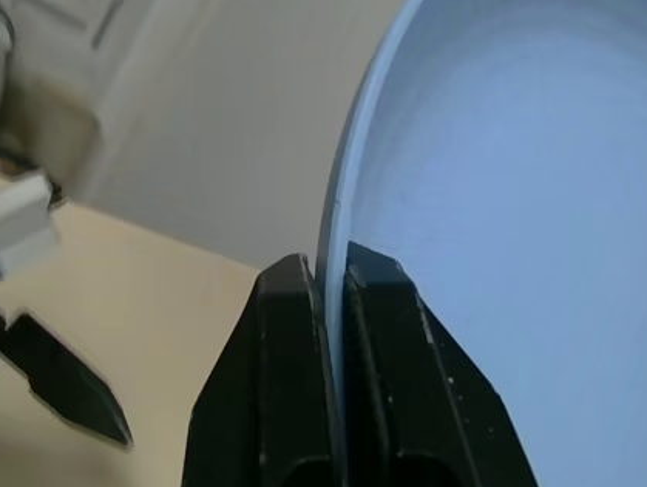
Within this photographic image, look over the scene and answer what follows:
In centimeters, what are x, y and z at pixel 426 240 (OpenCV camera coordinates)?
(2.0, -0.1, 12.1)

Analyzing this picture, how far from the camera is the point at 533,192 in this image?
13.9 cm

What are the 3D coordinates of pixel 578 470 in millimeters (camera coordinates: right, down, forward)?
(55, 49, 138)

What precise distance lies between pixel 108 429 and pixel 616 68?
0.799 ft

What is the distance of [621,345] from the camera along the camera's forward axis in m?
0.15

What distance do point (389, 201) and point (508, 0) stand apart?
5.3 centimetres

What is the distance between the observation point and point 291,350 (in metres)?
0.07

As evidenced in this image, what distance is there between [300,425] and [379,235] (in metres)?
0.06

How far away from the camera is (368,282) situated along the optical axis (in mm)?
78

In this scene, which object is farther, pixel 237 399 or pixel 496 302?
pixel 496 302

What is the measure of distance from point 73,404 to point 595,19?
0.824 feet

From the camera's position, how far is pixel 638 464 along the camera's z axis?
0.15 metres

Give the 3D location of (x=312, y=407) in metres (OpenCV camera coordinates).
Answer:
(-0.001, 0.017, 0.063)

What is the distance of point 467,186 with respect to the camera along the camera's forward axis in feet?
0.42

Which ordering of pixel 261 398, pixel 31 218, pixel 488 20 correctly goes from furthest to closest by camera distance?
pixel 31 218 → pixel 488 20 → pixel 261 398

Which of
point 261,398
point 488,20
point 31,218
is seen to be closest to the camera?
point 261,398

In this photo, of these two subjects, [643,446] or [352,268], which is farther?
[643,446]

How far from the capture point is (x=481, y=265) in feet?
0.42

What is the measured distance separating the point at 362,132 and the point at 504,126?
0.194ft

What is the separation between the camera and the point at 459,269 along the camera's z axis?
0.12 metres

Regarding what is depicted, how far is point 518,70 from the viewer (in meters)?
0.14

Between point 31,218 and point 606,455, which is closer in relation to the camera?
point 606,455
